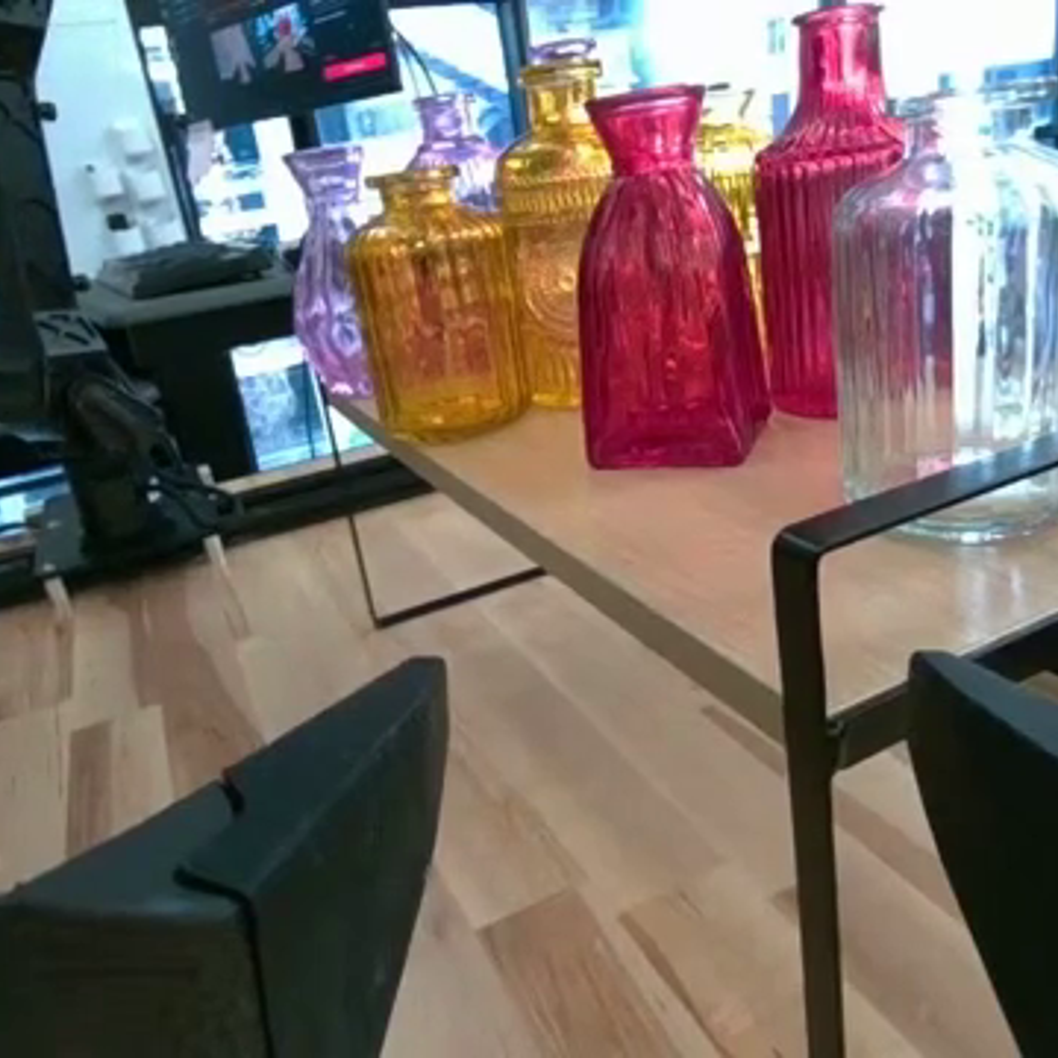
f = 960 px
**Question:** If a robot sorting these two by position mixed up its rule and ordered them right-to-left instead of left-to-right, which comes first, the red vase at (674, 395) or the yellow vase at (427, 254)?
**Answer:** the red vase

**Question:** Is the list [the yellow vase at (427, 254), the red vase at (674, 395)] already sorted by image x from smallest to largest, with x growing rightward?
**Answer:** yes

